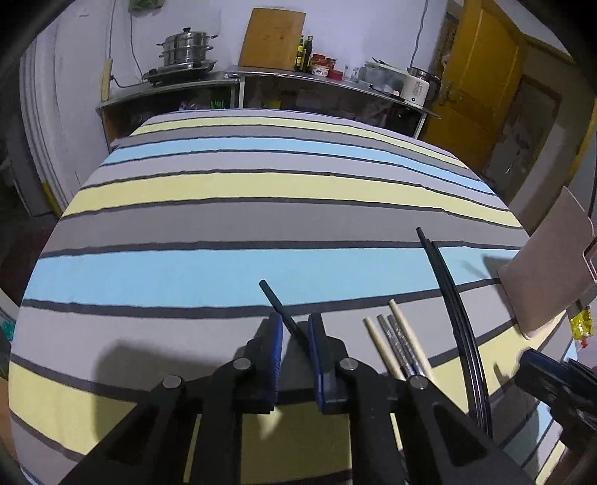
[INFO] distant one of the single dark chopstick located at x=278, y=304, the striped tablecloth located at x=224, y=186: The striped tablecloth.
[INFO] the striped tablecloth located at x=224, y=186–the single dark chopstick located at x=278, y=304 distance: 12.8 cm.
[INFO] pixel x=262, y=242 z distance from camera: 16.4 cm.
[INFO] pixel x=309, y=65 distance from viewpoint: 100.6 cm.
